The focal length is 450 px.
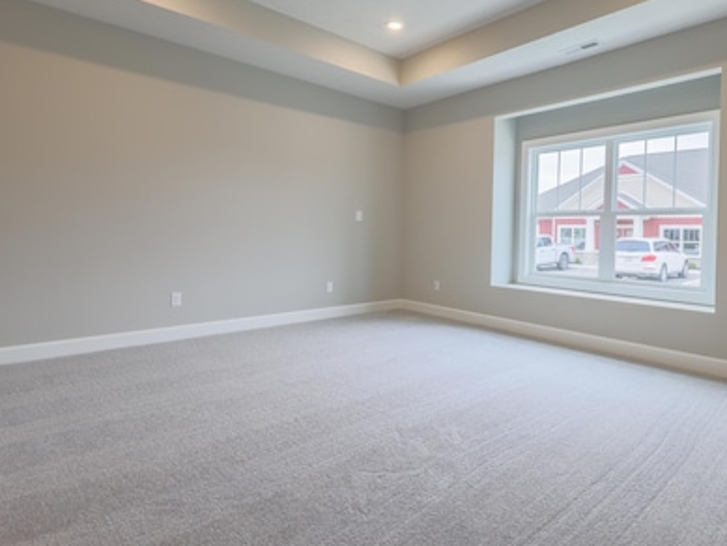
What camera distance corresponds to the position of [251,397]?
3011mm

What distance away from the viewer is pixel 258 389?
3140 mm

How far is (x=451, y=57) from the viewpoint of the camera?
14.1 feet

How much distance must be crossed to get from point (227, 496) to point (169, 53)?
3.82 m

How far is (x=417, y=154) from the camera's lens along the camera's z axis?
575 cm

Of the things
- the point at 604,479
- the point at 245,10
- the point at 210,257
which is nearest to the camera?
the point at 604,479

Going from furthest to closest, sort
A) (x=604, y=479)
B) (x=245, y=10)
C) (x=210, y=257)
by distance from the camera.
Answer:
(x=210, y=257)
(x=245, y=10)
(x=604, y=479)

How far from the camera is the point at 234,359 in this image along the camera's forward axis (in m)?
3.80

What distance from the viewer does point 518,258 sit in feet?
16.5

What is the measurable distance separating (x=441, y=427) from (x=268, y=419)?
971mm

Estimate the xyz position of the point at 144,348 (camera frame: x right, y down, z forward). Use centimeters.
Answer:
(-181, 61, 417)

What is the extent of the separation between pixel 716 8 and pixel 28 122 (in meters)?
5.18

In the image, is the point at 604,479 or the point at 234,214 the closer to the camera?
the point at 604,479

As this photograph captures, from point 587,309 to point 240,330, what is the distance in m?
3.44

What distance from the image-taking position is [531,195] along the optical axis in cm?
492

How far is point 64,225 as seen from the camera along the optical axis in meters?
3.89

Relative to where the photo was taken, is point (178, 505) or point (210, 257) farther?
point (210, 257)

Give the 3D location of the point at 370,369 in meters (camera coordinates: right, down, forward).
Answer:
(0.09, 0.72, 3.52)

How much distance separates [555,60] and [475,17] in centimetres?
89

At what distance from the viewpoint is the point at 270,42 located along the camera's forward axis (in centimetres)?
394

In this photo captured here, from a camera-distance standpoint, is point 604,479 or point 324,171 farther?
point 324,171

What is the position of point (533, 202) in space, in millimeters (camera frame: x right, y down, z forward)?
(2009, -831, 4933)

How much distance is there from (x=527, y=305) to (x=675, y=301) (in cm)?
139
